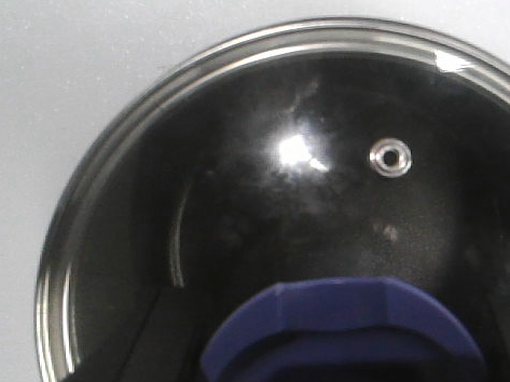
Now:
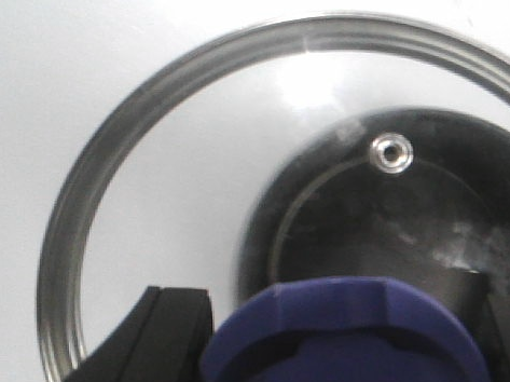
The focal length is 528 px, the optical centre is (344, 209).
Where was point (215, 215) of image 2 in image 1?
hidden
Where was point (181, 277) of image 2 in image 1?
hidden
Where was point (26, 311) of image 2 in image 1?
out of view
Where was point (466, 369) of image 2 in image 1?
on the gripper
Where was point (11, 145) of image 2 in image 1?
out of view
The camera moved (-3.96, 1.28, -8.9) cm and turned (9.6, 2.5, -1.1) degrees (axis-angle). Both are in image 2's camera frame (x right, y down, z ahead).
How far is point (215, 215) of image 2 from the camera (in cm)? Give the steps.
In image 1: hidden, so can't triangulate
Estimated depth ~ 31.8 cm
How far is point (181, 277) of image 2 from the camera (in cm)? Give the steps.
In image 1: hidden, so can't triangulate
Estimated depth ~ 31.7 cm
